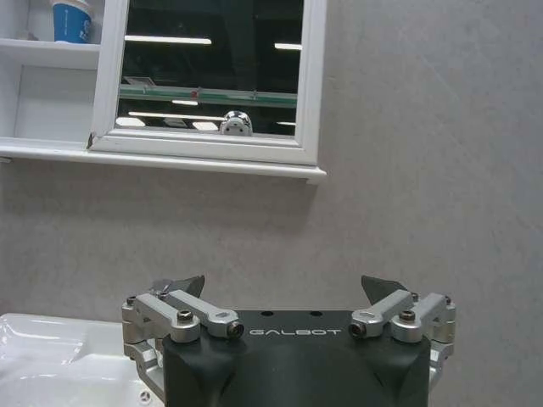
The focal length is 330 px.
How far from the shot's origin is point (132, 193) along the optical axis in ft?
2.590

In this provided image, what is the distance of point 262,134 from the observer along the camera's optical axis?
0.700m

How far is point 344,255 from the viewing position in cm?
76.8

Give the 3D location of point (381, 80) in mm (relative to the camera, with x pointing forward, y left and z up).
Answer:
(776, -272, 299)

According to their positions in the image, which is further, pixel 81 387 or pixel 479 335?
pixel 479 335

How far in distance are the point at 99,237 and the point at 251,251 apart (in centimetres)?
36.6

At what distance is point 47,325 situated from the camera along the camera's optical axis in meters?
0.756

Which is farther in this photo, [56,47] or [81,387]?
[56,47]

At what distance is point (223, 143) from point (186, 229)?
0.236 m

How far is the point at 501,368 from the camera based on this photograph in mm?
743

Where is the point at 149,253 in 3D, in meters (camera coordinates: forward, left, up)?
(0.783, 0.277, -0.113)

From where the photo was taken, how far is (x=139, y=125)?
70.9cm

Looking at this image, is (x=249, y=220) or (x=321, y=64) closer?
(x=321, y=64)

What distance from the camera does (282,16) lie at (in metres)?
0.704

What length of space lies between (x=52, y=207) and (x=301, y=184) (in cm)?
60.6

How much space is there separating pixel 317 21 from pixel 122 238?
0.655 m

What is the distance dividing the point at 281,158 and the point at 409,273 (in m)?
0.405

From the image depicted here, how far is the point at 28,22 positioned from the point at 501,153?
1.192 metres

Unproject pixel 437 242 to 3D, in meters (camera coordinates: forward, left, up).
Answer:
(0.760, -0.396, -0.083)

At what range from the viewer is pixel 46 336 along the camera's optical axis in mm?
743

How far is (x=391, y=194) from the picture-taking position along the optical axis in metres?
0.767
